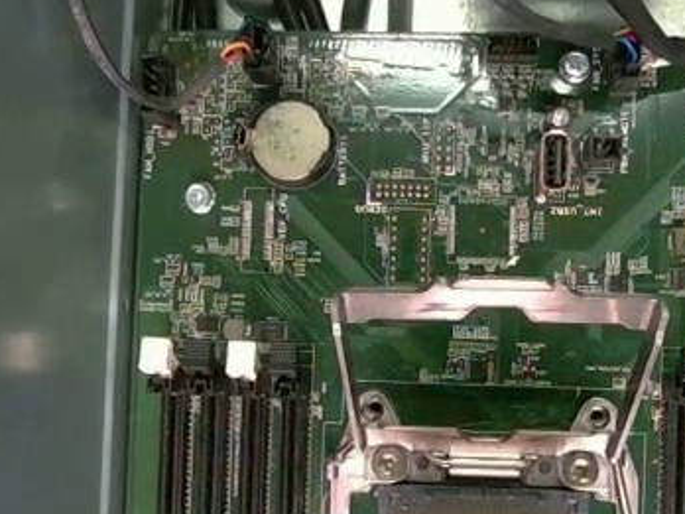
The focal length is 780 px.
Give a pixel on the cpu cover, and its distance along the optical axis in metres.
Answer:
(493, 302), 0.191 metres

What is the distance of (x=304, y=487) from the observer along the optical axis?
193 mm

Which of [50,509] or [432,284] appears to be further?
[432,284]

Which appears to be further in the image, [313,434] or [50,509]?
[313,434]

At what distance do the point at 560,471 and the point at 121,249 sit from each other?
4.76 inches

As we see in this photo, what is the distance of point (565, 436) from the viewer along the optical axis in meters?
0.182

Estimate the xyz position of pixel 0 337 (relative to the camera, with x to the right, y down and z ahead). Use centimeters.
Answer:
(-6.5, 1.6, 15.5)

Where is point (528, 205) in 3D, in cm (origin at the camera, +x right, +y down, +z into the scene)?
(4.7, -1.3, 19.3)

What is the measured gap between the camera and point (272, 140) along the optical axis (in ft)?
0.650

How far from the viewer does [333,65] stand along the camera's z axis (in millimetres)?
204

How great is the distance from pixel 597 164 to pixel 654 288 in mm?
34

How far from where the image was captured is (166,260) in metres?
0.206

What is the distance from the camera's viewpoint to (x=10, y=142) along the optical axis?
0.519ft

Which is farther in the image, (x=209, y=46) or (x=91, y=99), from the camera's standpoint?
(x=209, y=46)

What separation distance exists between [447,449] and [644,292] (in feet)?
0.205

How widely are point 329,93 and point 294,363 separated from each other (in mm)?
70

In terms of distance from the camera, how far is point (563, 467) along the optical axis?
17.8 cm

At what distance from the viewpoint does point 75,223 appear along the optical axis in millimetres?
184
